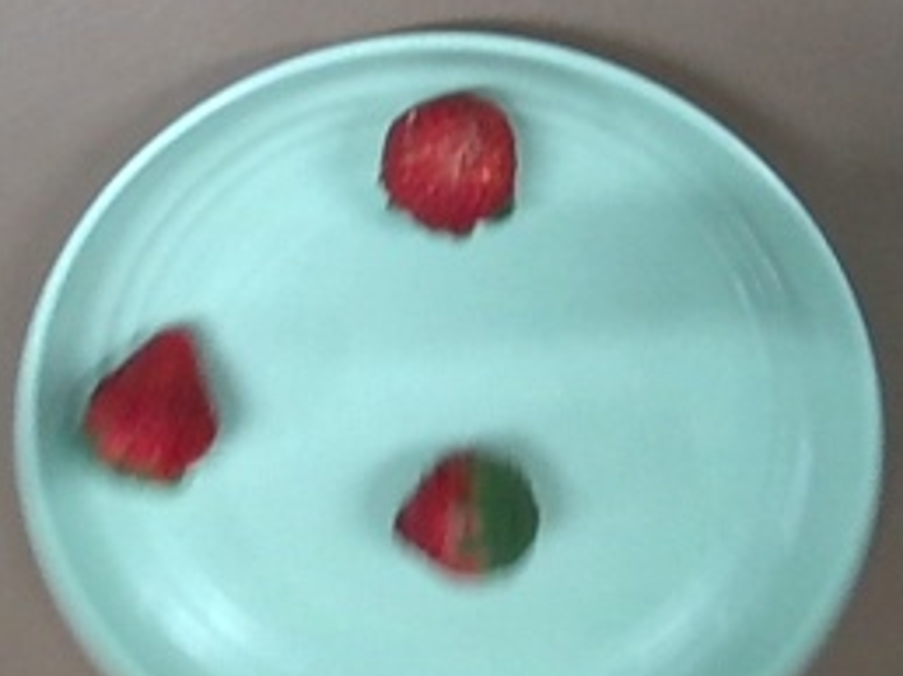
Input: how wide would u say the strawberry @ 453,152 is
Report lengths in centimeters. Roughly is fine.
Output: 3 cm
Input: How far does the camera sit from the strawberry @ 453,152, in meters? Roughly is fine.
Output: 0.30 m
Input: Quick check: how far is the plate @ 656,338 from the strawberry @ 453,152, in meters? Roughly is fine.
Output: 0.07 m
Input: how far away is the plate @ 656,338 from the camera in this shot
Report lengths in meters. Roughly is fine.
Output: 0.32 m
